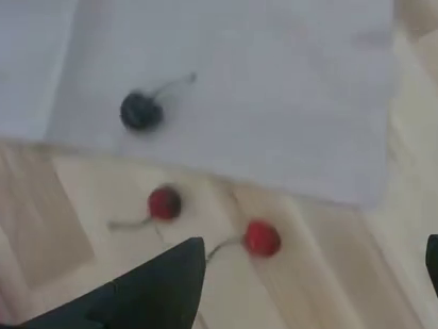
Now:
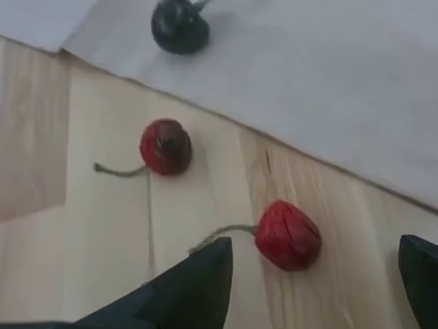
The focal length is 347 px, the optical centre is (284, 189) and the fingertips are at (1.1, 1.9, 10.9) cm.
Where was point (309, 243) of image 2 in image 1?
[277, 242]
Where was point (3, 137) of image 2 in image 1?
[9, 220]
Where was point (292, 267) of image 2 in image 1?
[266, 255]
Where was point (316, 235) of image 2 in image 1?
[277, 235]
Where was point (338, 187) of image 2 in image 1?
[281, 203]
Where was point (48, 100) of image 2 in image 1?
[38, 181]
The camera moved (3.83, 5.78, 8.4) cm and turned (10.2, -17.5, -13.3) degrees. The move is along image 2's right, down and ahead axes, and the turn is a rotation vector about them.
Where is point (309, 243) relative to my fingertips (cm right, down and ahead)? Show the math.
In image 1: (277, 242)
Lens distortion: small
Without the rotation = (277, 242) rotated by (-10.2, 17.5, 13.3) degrees = (366, 320)
Disparity in y = 320 - 243 = 77 px
Pixels from centre = 320 - 189 = 131 px
Depth = (focal length * move down - pixels from centre * move ahead) / disparity = (347 * 5.78 - 131 * 8.4) / 77 = (2005.66 - 1100.4) / 77 = 905.26 / 77 = 11.8 cm
Right of the camera = (x - centre x) * depth / focal length = (309 - 284) * 11.8 / 347 = 0.9 cm
Down from the camera = (y - centre y) * depth / focal length = (243 - 189) * 11.8 / 347 = 1.8 cm
Offset = (right, down, depth) - fingertips = (0.9, 1.8, 11.8) - (1.1, 1.9, 10.9) = (-0.2, -0.1, 0.9) cm
Would the fingertips close on that exact spot? maybe
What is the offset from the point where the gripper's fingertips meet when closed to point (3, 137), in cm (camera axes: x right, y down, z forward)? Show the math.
In image 1: (9, 220)
Lens distortion: small
Without the rotation = (9, 220) rotated by (-10.2, 17.5, 13.3) degrees = (142, 229)
Disparity in x = 142 - 3 = 139 px
Pixels from centre = 142 - 284 = -142 px
Depth = (focal length * move right - pixels from centre * move ahead) / disparity = (347 * 3.83 - (-142) * 8.4) / 139 = (1329.01 - (-1192.8)) / 139 = 2521.81 / 139 = 18.1 cm
Right of the camera = (x - centre x) * depth / focal length = (3 - 284) * 18.1 / 347 = -14.7 cm
Down from the camera = (y - centre y) * depth / focal length = (137 - 189) * 18.1 / 347 = -2.7 cm
Offset = (right, down, depth) - fingertips = (-14.7, -2.7, 18.1) - (1.1, 1.9, 10.9) = (-15.8, -4.6, 7.2) cm
Would the fingertips close on that exact spot? no
